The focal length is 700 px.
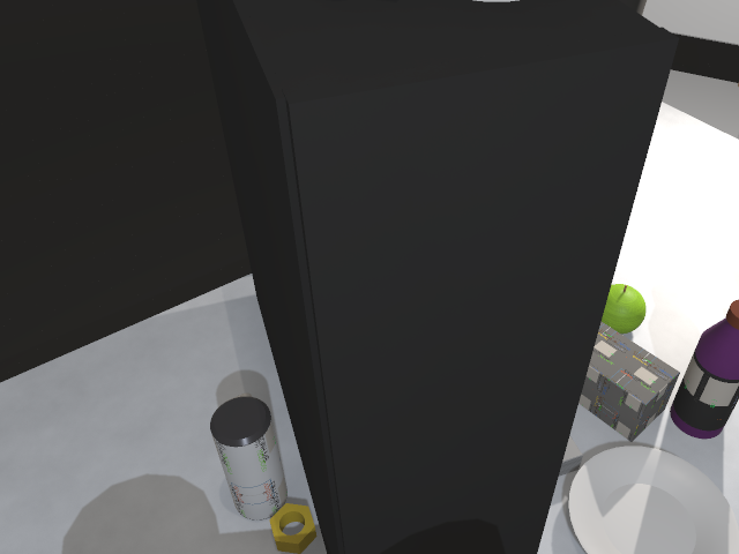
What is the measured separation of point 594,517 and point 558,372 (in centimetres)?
32.4

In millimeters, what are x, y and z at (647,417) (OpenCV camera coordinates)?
(292, 147, 720)

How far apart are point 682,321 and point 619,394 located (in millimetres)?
210

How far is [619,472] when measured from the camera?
0.695 metres

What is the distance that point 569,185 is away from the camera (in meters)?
0.313

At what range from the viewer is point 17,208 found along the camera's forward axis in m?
2.344

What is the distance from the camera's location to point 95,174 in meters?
2.476

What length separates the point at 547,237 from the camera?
0.331 m

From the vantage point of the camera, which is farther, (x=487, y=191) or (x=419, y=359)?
(x=419, y=359)

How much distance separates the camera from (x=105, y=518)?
0.694 metres

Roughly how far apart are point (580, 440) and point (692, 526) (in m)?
0.133

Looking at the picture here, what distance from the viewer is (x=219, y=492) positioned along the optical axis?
71.0 cm

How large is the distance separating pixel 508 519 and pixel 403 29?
0.380m

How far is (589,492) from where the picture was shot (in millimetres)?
678

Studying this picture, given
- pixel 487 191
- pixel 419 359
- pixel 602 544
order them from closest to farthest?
pixel 487 191 → pixel 419 359 → pixel 602 544

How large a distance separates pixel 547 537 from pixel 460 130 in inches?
20.07

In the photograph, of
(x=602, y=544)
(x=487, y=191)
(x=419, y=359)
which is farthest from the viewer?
(x=602, y=544)

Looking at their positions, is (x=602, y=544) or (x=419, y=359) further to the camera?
(x=602, y=544)

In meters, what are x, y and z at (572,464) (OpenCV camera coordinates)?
(0.206, 0.190, 0.698)

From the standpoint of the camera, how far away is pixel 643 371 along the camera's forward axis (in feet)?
2.360

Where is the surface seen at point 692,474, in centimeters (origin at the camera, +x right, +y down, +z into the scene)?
(32.3, 19.8, 68.2)

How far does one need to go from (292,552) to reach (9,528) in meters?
0.280
